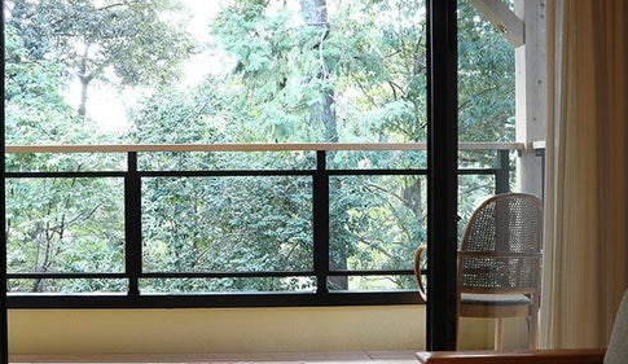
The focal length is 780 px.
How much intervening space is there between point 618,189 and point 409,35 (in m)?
4.49

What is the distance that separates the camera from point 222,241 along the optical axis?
5486 mm

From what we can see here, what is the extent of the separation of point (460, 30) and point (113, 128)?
4.46 meters

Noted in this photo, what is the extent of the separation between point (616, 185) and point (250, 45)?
4.66m

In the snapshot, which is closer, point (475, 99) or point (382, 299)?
point (475, 99)

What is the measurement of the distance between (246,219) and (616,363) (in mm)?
3308

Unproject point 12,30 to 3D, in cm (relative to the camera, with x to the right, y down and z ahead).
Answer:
(-277, -140, 684)

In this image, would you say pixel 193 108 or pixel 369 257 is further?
pixel 193 108

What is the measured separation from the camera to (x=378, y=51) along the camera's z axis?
720 cm

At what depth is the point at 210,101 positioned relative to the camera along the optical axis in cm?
706

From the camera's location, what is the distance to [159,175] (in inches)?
187

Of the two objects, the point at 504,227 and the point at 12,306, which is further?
the point at 12,306

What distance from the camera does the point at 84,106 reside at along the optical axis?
22.7 ft

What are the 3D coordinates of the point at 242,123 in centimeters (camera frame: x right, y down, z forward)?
(-66, -53, 708)

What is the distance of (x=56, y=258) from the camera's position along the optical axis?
5576 millimetres

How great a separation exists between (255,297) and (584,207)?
2314 mm

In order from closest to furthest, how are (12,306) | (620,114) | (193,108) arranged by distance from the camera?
(620,114) → (12,306) → (193,108)

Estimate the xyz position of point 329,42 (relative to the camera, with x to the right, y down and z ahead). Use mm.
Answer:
(128, -1288, 7212)

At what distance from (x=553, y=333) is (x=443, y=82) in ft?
3.33

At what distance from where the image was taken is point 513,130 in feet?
10.3

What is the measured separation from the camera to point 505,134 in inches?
124

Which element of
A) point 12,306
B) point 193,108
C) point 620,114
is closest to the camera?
point 620,114

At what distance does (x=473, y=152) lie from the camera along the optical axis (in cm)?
314
